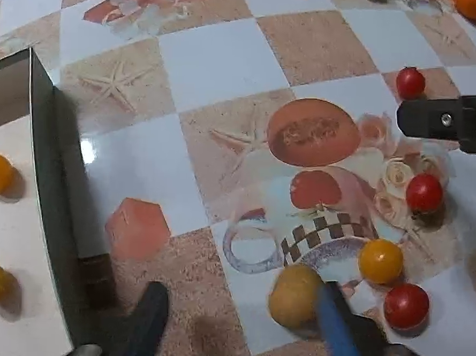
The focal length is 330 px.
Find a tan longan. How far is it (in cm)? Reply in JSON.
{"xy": [290, 294], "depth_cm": 12.9}
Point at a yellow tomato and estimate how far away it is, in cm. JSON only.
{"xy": [380, 261], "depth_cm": 14.0}
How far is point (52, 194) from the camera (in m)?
0.133
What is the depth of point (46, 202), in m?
0.122
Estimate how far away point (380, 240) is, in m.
0.145
